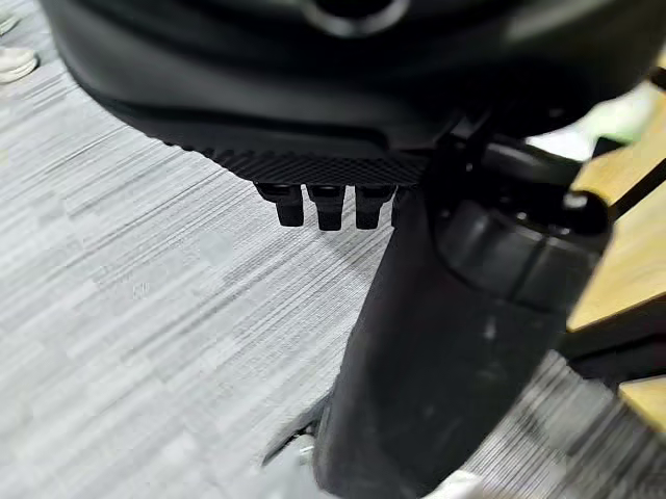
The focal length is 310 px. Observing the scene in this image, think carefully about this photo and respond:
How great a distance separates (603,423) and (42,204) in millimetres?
1372

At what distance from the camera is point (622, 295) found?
44.2 centimetres

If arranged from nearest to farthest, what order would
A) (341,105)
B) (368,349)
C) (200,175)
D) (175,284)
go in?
(341,105)
(368,349)
(175,284)
(200,175)

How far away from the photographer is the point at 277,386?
0.60 meters

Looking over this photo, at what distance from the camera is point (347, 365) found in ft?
0.28

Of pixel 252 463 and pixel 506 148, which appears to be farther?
pixel 252 463

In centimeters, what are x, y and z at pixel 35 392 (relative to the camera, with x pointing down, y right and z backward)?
(26.6, -63.2, -63.1)

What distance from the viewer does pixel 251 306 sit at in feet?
2.25

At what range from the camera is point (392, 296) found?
0.07m

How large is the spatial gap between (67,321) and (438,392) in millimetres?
906

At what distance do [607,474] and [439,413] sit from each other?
65.8cm

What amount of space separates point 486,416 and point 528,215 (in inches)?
1.69

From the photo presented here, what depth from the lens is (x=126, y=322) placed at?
68.8cm

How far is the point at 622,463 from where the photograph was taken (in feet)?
1.65

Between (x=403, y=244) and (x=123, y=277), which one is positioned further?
(x=123, y=277)

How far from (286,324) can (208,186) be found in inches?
17.73

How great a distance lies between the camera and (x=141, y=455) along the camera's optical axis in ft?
1.86

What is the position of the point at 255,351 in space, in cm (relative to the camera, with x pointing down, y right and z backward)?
(18.4, -18.8, -63.7)

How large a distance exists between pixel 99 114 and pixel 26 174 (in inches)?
10.81

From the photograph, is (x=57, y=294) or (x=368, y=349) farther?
(x=57, y=294)

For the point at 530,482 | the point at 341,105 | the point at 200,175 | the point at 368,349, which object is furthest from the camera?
the point at 200,175

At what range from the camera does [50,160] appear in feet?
3.06

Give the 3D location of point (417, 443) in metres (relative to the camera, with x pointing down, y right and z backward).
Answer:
(0.043, 0.016, -0.074)
